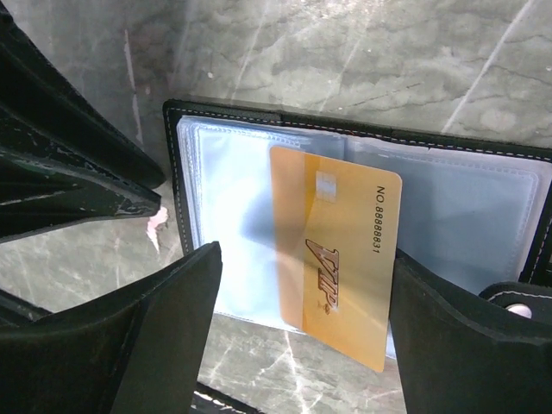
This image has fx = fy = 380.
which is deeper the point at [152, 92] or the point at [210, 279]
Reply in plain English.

Between the point at [152, 92] and the point at [210, 279], the greater distance from the camera belongs to the point at [152, 92].

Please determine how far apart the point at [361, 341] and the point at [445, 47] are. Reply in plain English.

From the point at [361, 341] to the point at [445, 47] it is 11.0 cm.

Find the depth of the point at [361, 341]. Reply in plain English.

In camera coordinates, the point at [361, 341] has a depth of 14.5 cm.

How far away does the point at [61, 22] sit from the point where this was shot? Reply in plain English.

Seen from the camera, the point at [61, 22] lies at a depth of 18.2 cm.

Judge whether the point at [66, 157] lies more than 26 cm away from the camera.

no

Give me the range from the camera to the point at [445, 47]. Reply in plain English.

The point at [445, 47] has a depth from the camera of 11.1 cm.

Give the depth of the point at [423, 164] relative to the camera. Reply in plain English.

The camera sees the point at [423, 164] at a depth of 12.7 cm.

